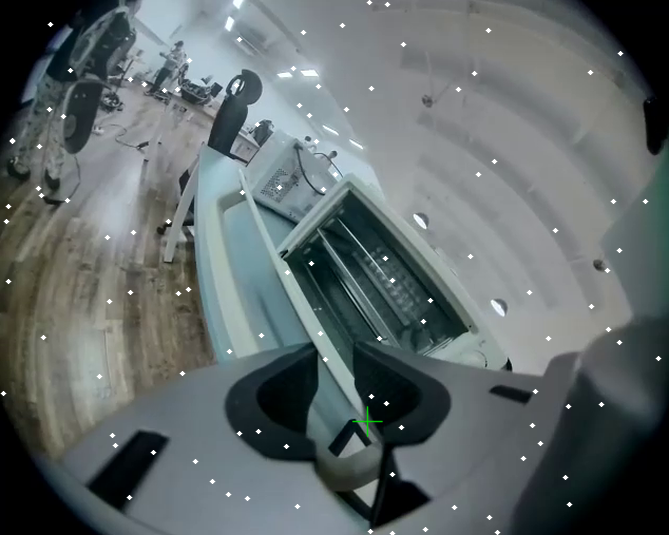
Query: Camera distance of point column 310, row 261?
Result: 407 millimeters
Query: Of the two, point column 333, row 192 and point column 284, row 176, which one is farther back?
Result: point column 284, row 176
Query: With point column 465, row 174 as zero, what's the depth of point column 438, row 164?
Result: 529 millimeters
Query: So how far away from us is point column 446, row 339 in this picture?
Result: 212 millimeters
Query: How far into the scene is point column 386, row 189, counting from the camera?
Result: 4396 millimeters
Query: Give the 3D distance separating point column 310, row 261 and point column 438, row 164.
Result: 4820 millimeters
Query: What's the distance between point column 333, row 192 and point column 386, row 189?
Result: 4924 millimeters
